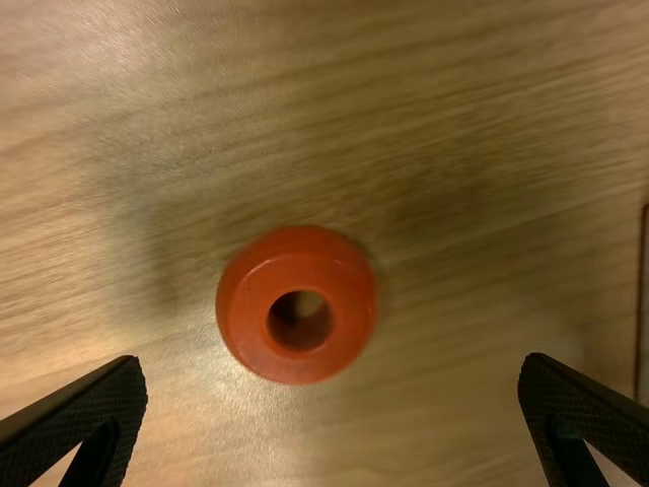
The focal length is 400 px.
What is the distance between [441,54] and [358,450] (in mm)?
127

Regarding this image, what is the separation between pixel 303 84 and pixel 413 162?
36 millimetres

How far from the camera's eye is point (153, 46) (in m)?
0.095

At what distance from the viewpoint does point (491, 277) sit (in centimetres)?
12.3

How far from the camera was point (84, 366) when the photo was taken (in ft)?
0.380

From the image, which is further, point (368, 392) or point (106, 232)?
point (368, 392)

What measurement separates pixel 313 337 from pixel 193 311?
0.121 ft

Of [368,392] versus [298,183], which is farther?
[368,392]

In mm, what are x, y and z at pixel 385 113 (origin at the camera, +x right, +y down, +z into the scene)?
(15, -34, 106)

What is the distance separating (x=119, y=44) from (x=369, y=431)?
135mm

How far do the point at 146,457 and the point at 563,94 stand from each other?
6.59 inches

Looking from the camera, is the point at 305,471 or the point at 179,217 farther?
the point at 305,471

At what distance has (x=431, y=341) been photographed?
0.127 m

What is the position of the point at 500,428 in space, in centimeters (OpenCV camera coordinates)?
(6.2, 6.7, 14.0)

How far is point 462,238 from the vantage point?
4.67 inches

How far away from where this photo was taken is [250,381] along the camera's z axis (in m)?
0.124

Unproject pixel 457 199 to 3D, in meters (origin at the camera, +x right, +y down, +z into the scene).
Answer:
(0.038, -0.012, 0.115)

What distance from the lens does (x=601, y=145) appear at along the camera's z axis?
0.378 feet

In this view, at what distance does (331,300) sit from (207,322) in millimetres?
42

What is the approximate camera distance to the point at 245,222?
0.360 ft

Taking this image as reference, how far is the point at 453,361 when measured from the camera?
5.12 inches
